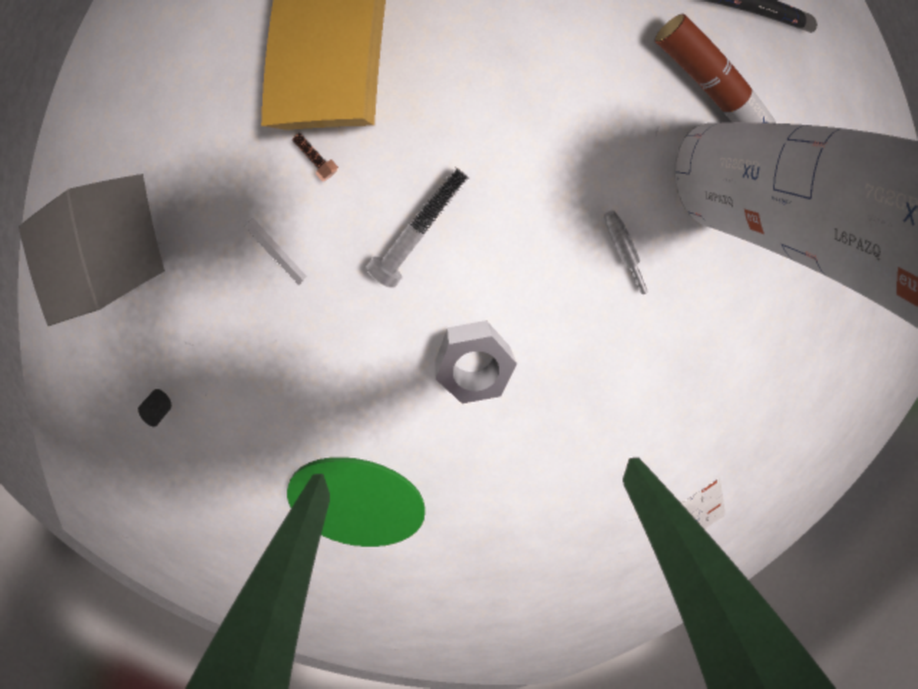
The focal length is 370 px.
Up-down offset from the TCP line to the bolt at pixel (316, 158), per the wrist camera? Move 0.084 m up.
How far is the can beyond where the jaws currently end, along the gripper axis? It's 0.008 m.
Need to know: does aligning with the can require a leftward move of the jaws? nope
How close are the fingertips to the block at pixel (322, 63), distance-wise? About 0.141 m.
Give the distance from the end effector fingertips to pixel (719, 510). 0.339 m in a straight line.
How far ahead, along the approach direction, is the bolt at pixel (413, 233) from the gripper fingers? Close to 0.079 m.
